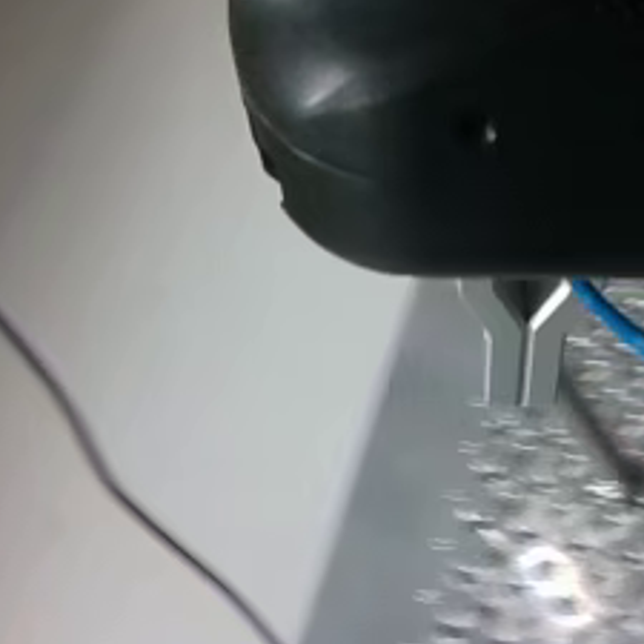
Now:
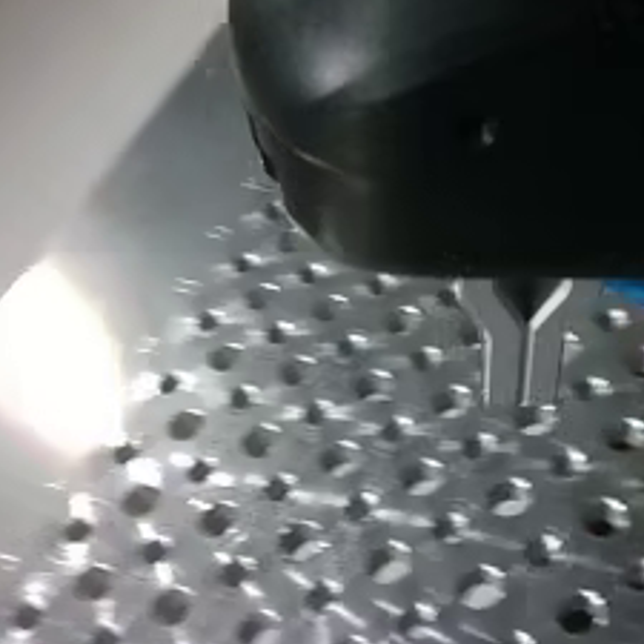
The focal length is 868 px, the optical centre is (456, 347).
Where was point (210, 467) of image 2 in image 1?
out of view
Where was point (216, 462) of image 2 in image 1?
out of view
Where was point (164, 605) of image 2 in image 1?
out of view
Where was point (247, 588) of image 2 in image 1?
out of view
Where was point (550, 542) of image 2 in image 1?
out of view
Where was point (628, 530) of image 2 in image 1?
out of view
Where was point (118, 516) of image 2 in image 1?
out of view
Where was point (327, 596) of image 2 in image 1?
out of view
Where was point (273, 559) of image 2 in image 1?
out of view
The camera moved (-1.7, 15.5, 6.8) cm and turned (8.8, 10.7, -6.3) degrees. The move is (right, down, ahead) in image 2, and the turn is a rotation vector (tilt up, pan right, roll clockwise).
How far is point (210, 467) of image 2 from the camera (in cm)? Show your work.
Match in image 1: out of view, so can't triangulate
Depth by eye ≈ 19.9 cm
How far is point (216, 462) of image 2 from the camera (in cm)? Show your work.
Match in image 1: out of view, so can't triangulate
Depth by eye ≈ 19.9 cm
